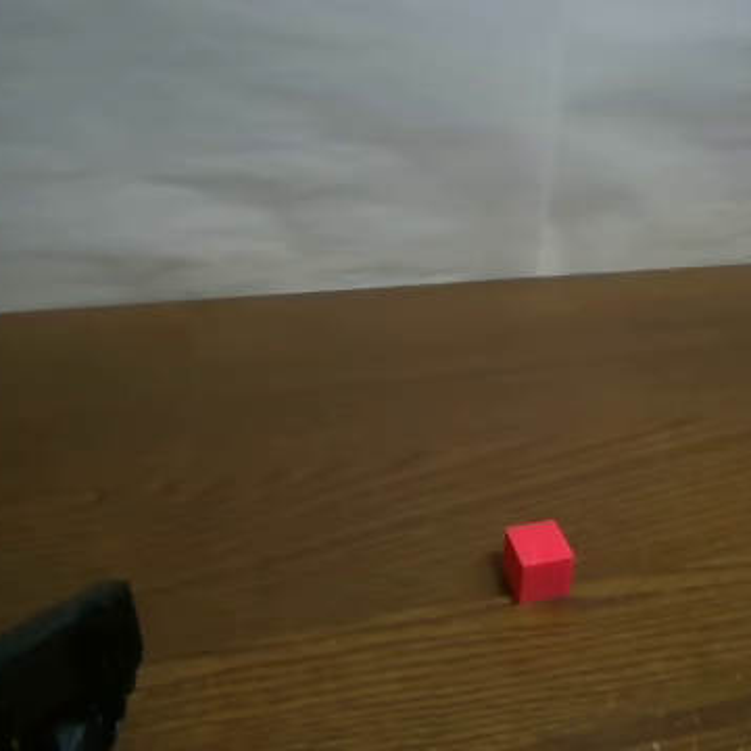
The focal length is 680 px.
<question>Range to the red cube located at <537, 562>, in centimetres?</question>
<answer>I'd estimate 31.0 centimetres.</answer>
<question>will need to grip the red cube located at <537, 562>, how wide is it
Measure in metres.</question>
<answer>0.034 metres or so.</answer>
